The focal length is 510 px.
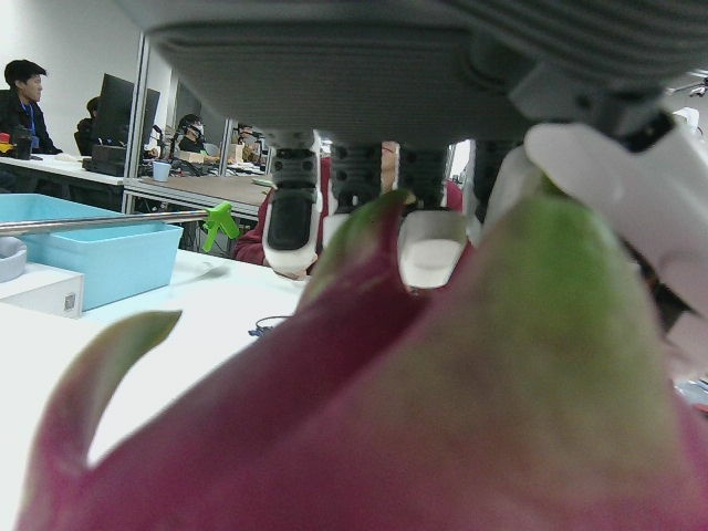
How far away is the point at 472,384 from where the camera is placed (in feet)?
0.244

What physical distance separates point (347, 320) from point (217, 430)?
29mm

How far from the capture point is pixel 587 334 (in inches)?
2.90

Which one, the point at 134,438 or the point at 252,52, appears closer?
the point at 252,52

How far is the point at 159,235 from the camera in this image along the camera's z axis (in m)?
0.871

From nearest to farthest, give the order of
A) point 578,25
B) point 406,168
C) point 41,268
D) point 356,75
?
point 578,25 < point 356,75 < point 406,168 < point 41,268

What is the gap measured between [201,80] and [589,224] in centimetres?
6.9

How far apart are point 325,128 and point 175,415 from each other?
6.0 cm

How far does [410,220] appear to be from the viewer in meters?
0.150

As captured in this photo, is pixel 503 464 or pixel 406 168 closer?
pixel 503 464

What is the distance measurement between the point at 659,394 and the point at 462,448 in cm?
2.9

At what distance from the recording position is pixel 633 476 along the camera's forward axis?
0.068 metres

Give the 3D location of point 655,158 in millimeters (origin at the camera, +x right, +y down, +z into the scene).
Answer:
(45, -16, 77)

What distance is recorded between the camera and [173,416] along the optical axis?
0.094m

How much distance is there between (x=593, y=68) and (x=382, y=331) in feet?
0.172

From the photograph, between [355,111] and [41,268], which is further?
[41,268]

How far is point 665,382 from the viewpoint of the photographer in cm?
7.4

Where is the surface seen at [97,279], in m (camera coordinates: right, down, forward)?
(-0.387, 0.024, 0.767)

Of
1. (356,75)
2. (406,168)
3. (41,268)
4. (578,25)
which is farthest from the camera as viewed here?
(41,268)

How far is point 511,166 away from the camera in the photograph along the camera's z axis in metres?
0.102

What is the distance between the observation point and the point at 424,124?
3.75 inches

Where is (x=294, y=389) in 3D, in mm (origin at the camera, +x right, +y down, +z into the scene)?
(-10, 21, 85)
